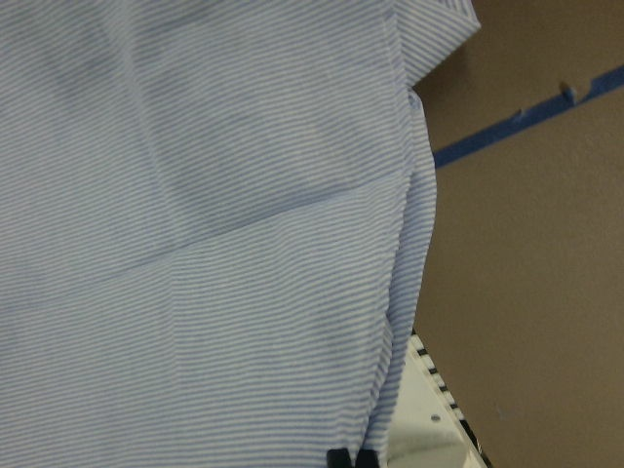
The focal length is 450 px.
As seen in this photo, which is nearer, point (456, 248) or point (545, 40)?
point (545, 40)

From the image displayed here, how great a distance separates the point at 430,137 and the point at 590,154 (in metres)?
0.087

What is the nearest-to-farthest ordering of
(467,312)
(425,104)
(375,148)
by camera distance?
(375,148) < (425,104) < (467,312)

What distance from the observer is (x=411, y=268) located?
20.9 cm

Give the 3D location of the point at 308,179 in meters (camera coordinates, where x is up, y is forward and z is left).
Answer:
(0.026, 0.218, 0.002)

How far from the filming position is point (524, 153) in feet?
0.830

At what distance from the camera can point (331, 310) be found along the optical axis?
0.645 ft

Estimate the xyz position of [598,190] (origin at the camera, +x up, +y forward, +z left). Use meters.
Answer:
(0.024, 0.255, -0.162)

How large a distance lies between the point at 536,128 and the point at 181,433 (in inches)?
9.46

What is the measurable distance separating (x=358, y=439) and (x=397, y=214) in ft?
0.312

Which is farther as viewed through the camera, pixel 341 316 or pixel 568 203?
pixel 568 203

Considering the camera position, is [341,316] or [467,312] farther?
[467,312]

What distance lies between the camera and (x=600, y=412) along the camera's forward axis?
0.338 metres

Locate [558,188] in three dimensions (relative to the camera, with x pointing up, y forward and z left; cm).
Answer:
(2.5, 25.8, -14.0)

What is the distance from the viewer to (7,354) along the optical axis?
26.1 cm

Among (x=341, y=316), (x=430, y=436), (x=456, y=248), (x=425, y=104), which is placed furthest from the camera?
(x=430, y=436)

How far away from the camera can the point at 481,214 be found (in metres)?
0.273

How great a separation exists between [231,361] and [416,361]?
0.176 meters

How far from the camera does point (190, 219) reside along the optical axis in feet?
0.790

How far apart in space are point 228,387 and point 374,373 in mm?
70

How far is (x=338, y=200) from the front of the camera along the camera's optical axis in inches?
8.57

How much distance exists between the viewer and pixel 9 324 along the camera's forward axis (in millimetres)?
264

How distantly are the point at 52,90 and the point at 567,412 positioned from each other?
41.2 cm
